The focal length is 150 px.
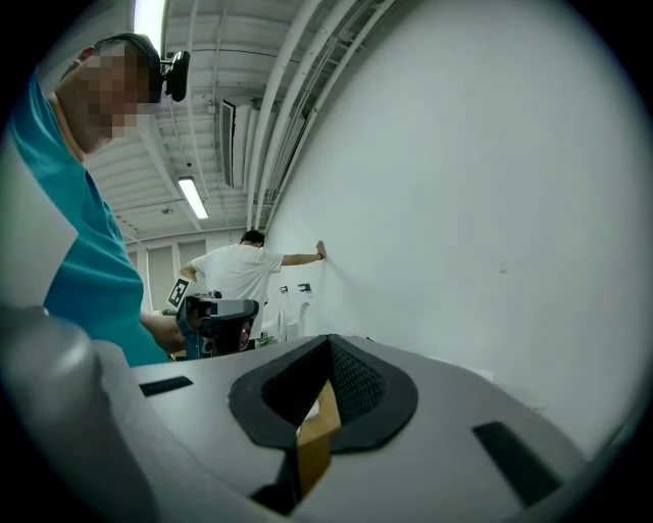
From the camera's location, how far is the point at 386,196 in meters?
0.759

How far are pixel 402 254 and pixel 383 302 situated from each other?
321mm

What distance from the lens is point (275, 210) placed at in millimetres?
2748

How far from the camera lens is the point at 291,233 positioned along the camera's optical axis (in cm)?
213.5

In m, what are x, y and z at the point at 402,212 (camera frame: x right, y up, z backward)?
(0.361, 0.231, -0.694)

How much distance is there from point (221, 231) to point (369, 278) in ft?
13.143

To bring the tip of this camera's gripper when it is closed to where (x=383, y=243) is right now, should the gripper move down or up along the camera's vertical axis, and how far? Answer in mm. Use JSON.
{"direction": "up", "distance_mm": 144}

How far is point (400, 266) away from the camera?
74.8cm

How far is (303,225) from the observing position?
67.69 inches

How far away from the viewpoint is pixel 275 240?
3024mm

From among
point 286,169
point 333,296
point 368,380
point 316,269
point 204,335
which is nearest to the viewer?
point 368,380

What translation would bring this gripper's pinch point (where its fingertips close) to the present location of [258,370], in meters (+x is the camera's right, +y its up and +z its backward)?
(-0.026, 0.001, 0.047)

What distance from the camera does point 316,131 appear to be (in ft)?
4.001

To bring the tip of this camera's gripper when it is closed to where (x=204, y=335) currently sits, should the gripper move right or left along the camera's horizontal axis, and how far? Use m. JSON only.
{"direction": "left", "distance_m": 0.207}

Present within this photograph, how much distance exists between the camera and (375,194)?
813 mm

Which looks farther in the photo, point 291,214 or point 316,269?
point 291,214

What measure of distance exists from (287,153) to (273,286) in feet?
9.256

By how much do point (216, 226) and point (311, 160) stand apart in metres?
3.232

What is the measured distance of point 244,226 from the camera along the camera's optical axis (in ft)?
12.174

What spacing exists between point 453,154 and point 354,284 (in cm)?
93.7

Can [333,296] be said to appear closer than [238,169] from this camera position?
Yes

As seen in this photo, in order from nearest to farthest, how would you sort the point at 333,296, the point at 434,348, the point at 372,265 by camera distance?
the point at 434,348 → the point at 372,265 → the point at 333,296

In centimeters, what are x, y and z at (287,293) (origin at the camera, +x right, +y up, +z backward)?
(-76.5, -61.8, -272.2)

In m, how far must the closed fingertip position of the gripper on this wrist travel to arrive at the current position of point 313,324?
1.280

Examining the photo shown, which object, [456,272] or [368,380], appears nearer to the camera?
[368,380]

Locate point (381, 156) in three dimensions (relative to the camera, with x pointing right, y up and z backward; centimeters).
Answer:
(28.8, 57.0, -72.9)

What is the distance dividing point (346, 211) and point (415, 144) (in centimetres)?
60.8
